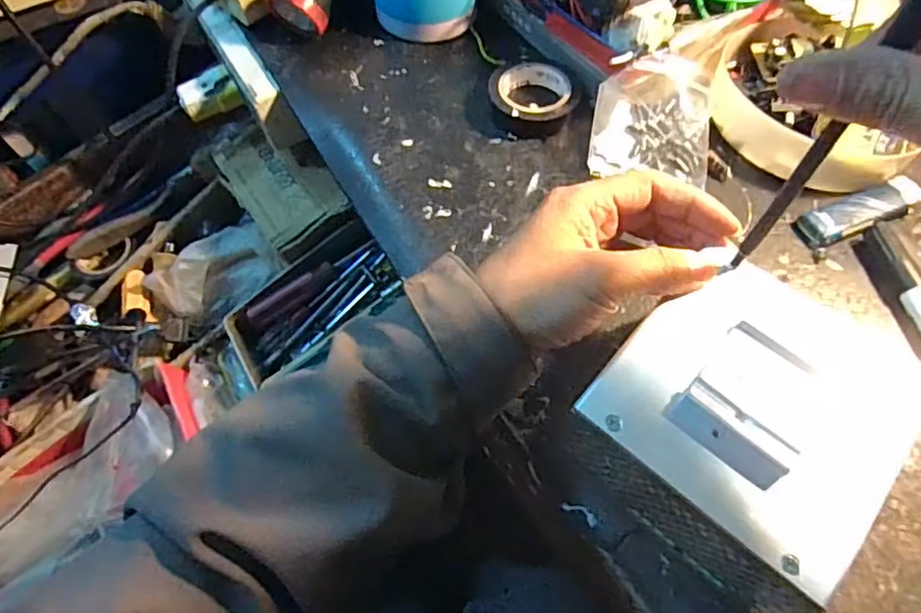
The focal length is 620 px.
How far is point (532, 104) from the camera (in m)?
0.427
